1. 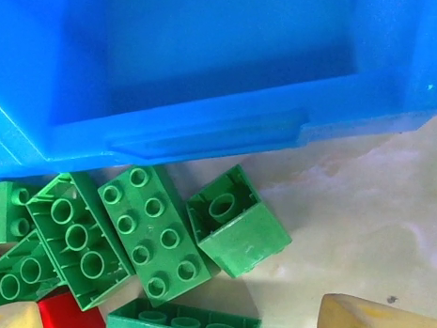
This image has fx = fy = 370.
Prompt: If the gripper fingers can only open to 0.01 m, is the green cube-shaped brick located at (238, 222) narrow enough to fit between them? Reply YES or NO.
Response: NO

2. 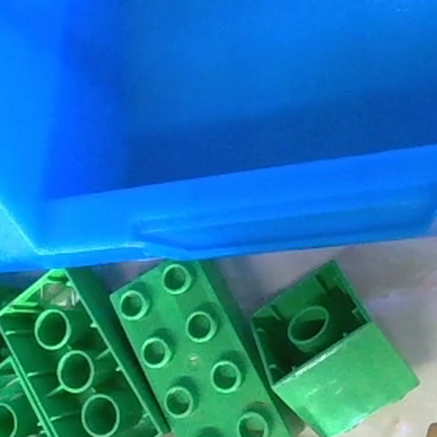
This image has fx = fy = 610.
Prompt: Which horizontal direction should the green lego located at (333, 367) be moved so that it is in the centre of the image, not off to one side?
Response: left

